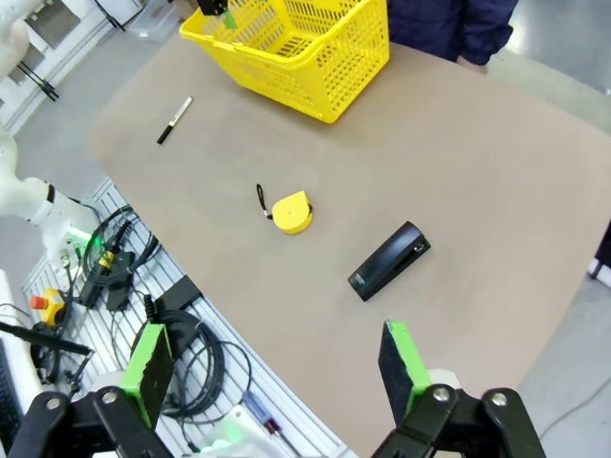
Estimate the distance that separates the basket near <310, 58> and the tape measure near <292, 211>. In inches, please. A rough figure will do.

about 9 inches

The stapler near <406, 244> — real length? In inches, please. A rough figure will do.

about 4 inches

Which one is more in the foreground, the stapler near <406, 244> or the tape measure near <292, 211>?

the stapler

